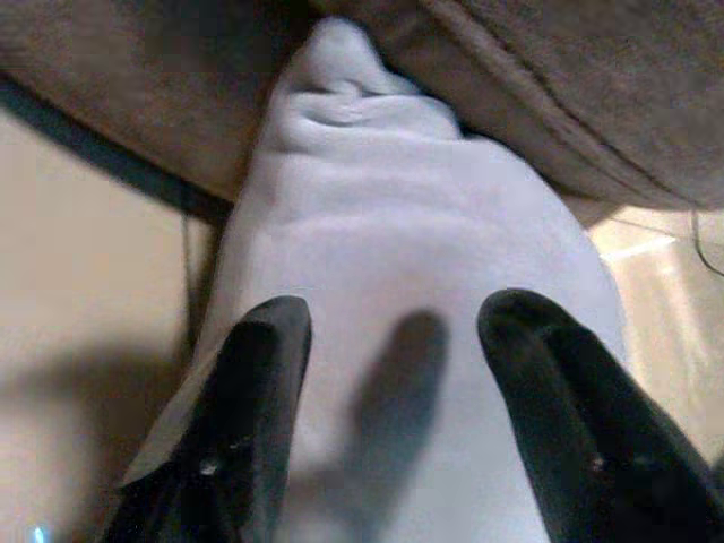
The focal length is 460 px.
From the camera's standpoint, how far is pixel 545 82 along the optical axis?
0.382 feet

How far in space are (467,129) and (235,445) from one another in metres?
0.123

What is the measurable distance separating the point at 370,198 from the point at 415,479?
0.260 ft

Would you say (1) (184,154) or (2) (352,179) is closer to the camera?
(2) (352,179)

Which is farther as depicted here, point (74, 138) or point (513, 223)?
point (74, 138)

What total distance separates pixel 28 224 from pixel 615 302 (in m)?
0.273

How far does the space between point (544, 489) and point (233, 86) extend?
0.152 meters

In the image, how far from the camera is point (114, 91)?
0.578ft

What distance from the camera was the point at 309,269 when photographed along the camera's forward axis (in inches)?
5.36

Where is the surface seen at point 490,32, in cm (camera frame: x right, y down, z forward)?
(2.9, -5.6, 10.7)

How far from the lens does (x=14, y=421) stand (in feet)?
0.674

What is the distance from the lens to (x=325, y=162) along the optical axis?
14.2 centimetres

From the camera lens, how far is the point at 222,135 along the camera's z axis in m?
0.185

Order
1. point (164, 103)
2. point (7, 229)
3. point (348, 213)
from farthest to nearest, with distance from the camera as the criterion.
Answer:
point (7, 229) → point (164, 103) → point (348, 213)

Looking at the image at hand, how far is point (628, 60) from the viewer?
10.7cm

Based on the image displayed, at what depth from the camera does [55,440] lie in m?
0.211

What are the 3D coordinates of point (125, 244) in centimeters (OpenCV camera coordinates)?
(-13.5, -1.4, 25.7)

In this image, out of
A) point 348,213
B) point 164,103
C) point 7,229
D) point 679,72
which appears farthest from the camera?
point 7,229

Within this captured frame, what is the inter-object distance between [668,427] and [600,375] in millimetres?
11

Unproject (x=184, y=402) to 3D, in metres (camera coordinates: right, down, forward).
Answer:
(-0.027, 0.020, 0.069)

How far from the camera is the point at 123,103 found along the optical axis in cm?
18.1

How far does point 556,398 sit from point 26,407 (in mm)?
235
